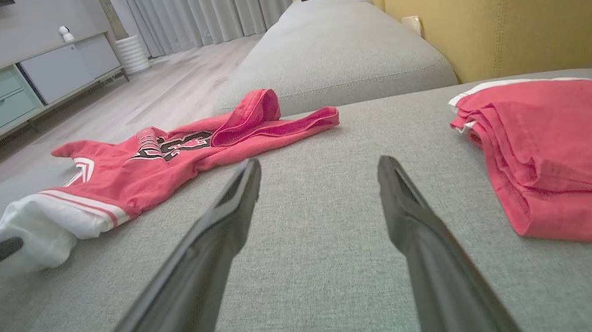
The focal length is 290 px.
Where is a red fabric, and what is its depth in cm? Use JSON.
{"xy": [142, 168], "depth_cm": 32.0}
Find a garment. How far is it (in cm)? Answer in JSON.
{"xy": [586, 145], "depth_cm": 19.0}
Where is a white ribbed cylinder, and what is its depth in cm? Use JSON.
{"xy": [130, 45], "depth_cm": 298.4}
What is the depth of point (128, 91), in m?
2.497
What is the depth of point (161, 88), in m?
2.322
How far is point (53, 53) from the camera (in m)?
2.097
